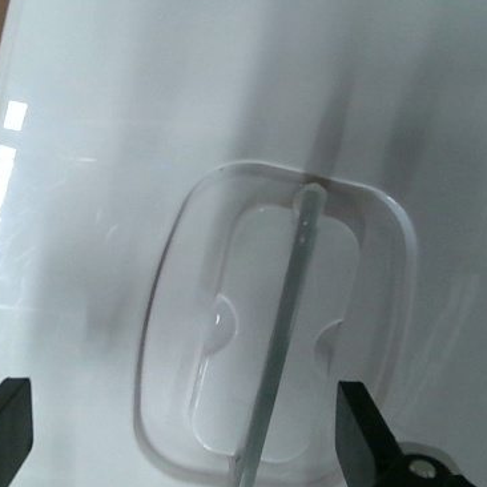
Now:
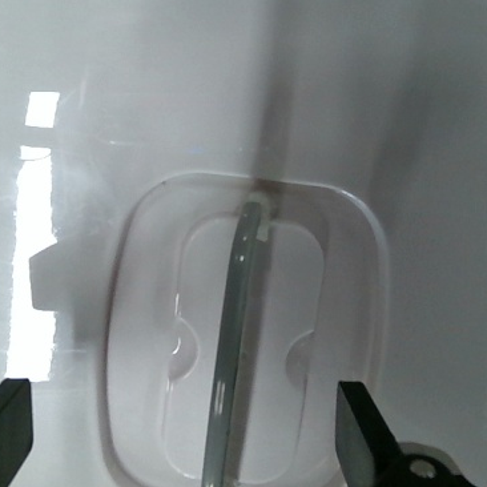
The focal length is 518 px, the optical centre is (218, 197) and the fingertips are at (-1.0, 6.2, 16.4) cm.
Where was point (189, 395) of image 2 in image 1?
[222, 371]
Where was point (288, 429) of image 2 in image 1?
[309, 412]
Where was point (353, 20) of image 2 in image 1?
[409, 44]
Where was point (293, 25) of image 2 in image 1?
[358, 41]
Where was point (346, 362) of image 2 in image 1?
[366, 354]
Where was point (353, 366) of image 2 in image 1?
[371, 358]
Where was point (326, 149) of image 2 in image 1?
[373, 155]
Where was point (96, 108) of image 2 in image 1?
[172, 94]
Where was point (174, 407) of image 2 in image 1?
[206, 382]
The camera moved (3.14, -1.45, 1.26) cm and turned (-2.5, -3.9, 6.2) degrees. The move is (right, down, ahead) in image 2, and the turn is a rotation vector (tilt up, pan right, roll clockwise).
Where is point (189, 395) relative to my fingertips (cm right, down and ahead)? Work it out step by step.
In image 1: (222, 371)
Lens distortion: small
Corrected for the turn = (222, 371) rotated by (2.5, 3.9, -6.2) degrees = (274, 344)
Disparity in x = 274 - 189 = 85 px
Pixels from centre = 274 - 218 = 56 px
Depth = (focal length * move right - pixels from centre * move ahead) / disparity = (518 * 3.14 - 56 * 1.26) / 85 = (1626.52 - 70.56) / 85 = 1555.96 / 85 = 18.3 cm
Right of the camera = (x - centre x) * depth / focal length = (189 - 218) * 18.3 / 518 = -1.0 cm
Down from the camera = (y - centre y) * depth / focal length = (395 - 197) * 18.3 / 518 = 7.0 cm
From the fingertips = (right, down, depth) - fingertips = (-1.0, 7.0, 18.3) - (-1.0, 6.2, 16.4) = (0.0, 0.8, 1.9) cm
Would closing now pinch that exact spot? no
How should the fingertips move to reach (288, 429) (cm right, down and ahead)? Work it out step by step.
In image 1: (309, 412)
Lens distortion: small
Corrected for the turn = (309, 412) rotated by (2.5, 3.9, -6.2) degrees = (366, 376)
Disparity in x = 366 - 288 = 78 px
Pixels from centre = 366 - 218 = 148 px
Depth = (focal length * move right - pixels from centre * move ahead) / disparity = (518 * 3.14 - 148 * 1.26) / 78 = (1626.52 - 186.48) / 78 = 1440.04 / 78 = 18.5 cm
Right of the camera = (x - centre x) * depth / focal length = (288 - 218) * 18.5 / 518 = 2.5 cm
Down from the camera = (y - centre y) * depth / focal length = (429 - 197) * 18.5 / 518 = 8.3 cm
From the fingertips = (right, down, depth) - fingertips = (2.5, 8.3, 18.5) - (-1.0, 6.2, 16.4) = (3.5, 2.1, 2.1) cm
Would closing now pinch that exact spot? no
